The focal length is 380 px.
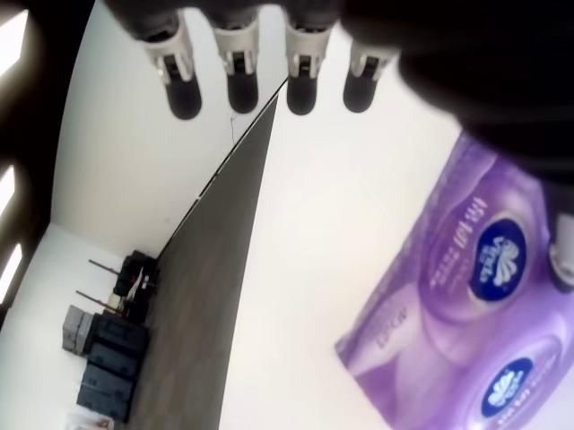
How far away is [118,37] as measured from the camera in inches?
111.37

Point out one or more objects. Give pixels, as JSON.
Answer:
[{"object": "purple tissue pack", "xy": [466, 305]}]
